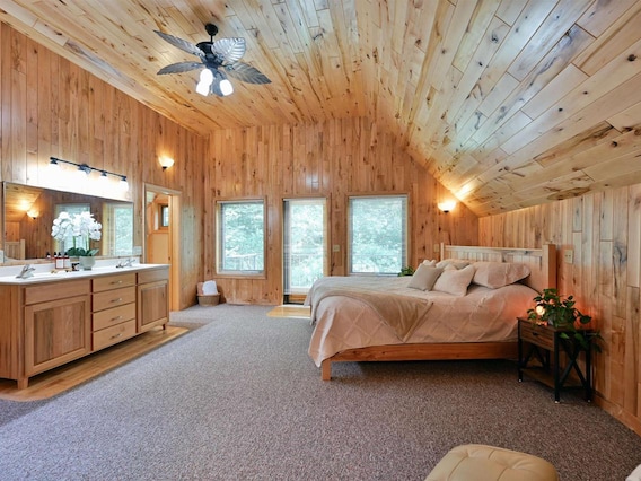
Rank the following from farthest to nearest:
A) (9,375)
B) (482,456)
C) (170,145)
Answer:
(170,145), (9,375), (482,456)

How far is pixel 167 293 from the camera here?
4.16m

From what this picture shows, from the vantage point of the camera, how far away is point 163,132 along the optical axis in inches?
192

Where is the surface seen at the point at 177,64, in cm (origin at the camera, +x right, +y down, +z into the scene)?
(-136, -166, 291)

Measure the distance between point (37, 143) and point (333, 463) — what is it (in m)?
3.90

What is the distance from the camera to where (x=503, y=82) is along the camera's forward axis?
218 cm

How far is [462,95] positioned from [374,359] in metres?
2.37

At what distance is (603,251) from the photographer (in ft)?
7.82

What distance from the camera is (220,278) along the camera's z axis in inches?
231

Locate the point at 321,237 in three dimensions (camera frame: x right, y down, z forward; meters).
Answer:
(0.00, -0.05, 5.64)

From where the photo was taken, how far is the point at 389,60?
3.05m

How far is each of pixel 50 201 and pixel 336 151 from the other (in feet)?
13.3

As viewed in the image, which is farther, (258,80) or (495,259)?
(495,259)

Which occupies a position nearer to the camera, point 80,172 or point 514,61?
point 514,61

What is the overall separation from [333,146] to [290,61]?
6.80 ft

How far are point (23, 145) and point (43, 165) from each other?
254 mm

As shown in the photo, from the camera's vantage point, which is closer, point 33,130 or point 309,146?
point 33,130

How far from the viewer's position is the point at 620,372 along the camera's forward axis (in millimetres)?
2197

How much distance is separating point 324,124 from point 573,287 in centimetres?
423

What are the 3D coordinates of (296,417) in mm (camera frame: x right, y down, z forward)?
(-168, 1186, 2102)

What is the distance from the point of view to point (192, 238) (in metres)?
5.61

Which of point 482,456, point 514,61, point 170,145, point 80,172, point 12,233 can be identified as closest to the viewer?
point 482,456

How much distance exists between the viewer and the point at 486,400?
7.84 feet
